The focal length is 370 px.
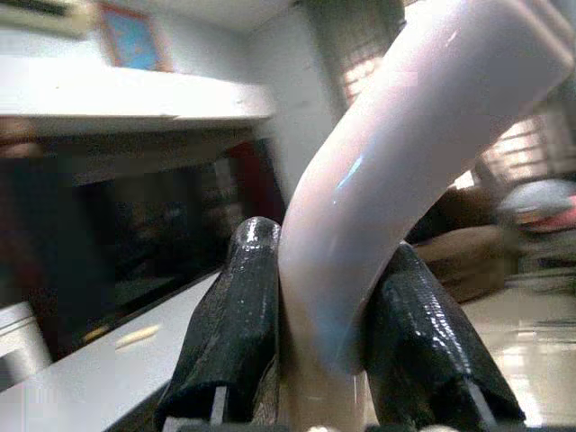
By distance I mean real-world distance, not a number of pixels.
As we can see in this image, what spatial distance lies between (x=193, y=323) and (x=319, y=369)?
27 millimetres

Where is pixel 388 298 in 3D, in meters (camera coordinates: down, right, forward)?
(0.014, 0.017, 0.061)

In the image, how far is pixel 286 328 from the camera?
0.238 feet

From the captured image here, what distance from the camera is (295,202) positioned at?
7.4cm

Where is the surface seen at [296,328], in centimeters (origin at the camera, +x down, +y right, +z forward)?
(2.2, 0.2, 7.1)

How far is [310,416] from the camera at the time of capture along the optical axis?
0.249 feet

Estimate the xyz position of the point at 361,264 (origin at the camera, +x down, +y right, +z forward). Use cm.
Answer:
(0.9, 1.3, 6.4)

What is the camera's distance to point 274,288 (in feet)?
0.226

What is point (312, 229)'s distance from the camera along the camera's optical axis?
66 mm

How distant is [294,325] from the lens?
7.1 centimetres

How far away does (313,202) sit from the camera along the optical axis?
67 millimetres

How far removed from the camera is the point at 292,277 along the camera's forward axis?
0.070 metres

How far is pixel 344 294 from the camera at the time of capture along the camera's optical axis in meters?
0.066
